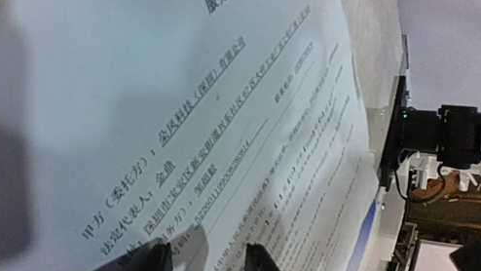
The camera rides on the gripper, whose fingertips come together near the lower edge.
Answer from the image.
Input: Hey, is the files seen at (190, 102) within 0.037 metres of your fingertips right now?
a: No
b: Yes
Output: a
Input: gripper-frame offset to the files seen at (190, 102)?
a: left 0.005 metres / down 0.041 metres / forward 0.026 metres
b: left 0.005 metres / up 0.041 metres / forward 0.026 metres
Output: b
